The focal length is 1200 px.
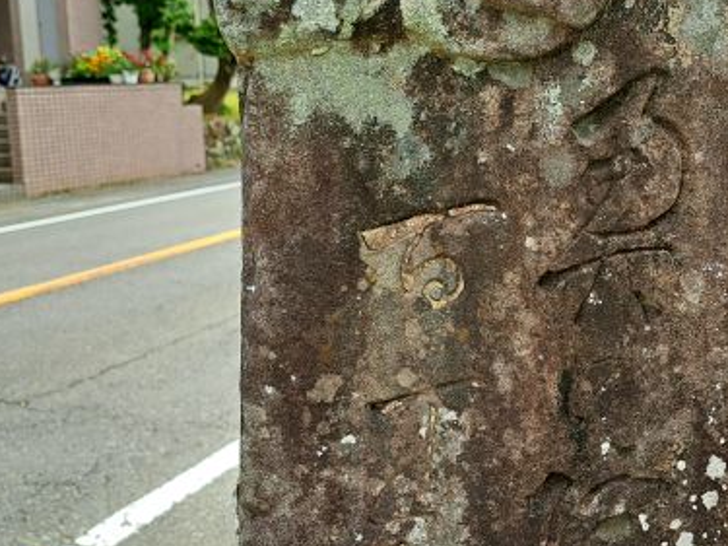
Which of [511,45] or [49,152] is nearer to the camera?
[511,45]

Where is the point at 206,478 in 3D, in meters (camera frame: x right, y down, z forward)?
(-0.63, 0.82, 4.81)

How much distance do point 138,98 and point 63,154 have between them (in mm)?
2090

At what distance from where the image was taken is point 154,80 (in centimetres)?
1882

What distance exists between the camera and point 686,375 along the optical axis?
194cm

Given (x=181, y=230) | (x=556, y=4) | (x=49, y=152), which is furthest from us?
(x=49, y=152)

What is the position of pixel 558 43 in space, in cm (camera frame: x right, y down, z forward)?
(29, -34, 179)

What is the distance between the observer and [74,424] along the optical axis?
5492mm

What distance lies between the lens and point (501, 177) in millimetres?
1859

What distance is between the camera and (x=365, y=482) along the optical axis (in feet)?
6.38

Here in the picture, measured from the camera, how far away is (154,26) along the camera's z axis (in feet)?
67.2

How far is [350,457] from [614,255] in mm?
533

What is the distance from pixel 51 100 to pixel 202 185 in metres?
2.30

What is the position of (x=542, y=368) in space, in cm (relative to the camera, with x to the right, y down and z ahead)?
(29, 15, 191)

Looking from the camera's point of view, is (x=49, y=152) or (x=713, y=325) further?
(x=49, y=152)

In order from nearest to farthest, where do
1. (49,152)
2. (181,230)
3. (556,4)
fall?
(556,4) → (181,230) → (49,152)

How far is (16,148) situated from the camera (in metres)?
15.7

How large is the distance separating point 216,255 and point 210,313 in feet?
7.63

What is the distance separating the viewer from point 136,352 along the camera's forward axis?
22.2 ft

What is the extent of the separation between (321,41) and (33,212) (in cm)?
1246

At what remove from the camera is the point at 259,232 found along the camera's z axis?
6.14 ft

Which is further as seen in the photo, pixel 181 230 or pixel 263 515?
pixel 181 230

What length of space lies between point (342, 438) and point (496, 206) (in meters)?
0.44
